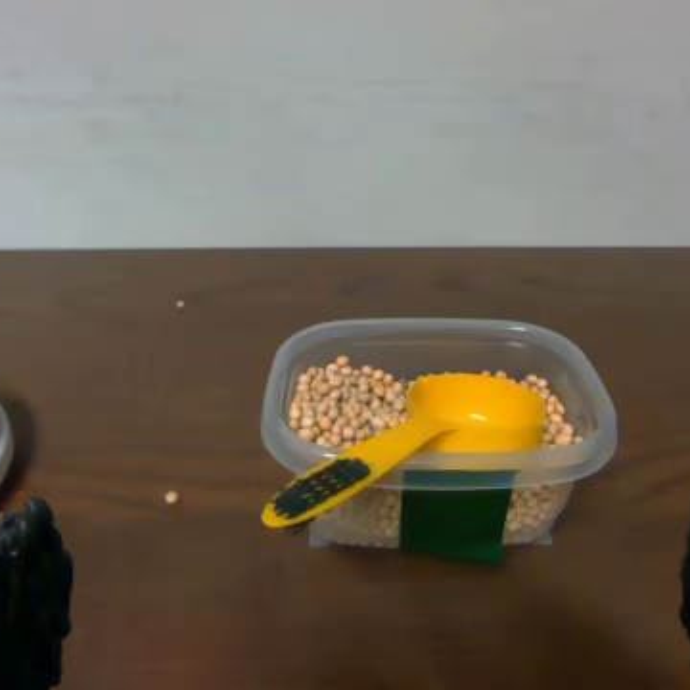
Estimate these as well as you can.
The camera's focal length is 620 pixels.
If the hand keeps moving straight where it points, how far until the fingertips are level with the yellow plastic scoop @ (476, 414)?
0.180 m forward.
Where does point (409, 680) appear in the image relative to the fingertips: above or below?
In the image, point (409, 680) is below the fingertips.
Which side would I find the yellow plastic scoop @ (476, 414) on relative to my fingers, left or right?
I'm going with right.
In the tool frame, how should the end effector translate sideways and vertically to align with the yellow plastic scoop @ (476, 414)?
Move 0.052 m right and 0.081 m down.
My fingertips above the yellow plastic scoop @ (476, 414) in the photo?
No.
